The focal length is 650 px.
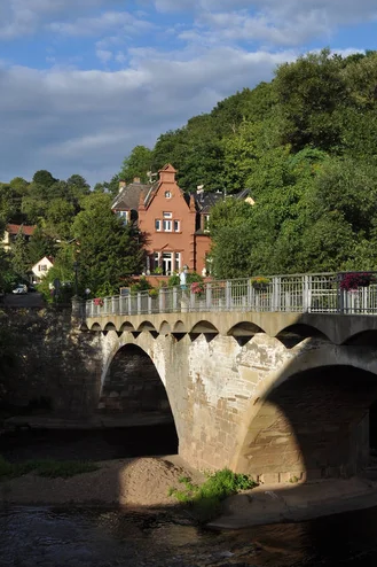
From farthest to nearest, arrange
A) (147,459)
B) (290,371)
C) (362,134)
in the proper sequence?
(362,134)
(147,459)
(290,371)

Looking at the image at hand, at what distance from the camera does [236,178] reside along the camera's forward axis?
75169 millimetres

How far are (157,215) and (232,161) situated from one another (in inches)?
711

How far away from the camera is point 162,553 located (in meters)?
18.5

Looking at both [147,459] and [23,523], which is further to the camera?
[147,459]

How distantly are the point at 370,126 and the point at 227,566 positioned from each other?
29.6 metres

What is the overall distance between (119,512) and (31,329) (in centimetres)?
2541

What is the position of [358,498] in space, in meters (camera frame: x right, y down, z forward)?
(5.84, 7.40, 22.52)

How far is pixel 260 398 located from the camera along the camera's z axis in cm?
2039

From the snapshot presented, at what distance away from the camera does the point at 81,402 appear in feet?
144

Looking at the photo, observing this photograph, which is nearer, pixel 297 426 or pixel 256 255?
pixel 297 426

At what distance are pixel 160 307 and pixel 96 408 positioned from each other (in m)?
17.5

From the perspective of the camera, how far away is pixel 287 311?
684 inches

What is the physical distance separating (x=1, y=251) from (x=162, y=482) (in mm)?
25312

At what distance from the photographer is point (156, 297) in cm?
2972

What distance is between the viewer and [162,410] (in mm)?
42863

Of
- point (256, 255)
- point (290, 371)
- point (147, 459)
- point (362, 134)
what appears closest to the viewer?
point (290, 371)

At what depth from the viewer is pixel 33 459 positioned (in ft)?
98.2

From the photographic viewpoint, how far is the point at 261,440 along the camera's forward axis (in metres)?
22.0

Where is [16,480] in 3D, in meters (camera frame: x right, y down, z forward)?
(-6.79, 7.76, 25.52)

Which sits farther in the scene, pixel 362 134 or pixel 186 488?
pixel 362 134

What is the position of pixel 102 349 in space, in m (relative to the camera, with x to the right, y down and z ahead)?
(-5.80, 4.45, 43.75)

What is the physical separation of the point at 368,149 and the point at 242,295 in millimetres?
22675
